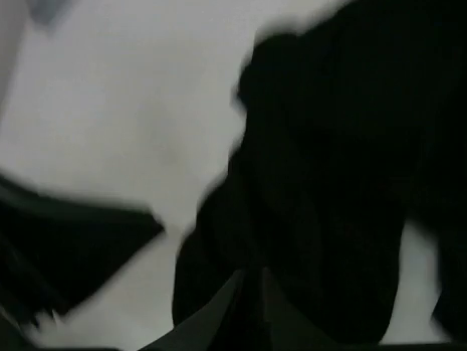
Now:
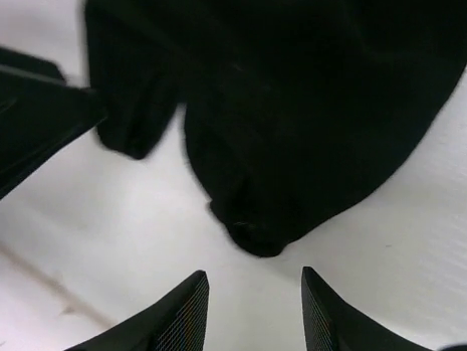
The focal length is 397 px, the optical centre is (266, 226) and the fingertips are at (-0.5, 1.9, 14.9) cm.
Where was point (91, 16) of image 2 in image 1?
[181, 267]
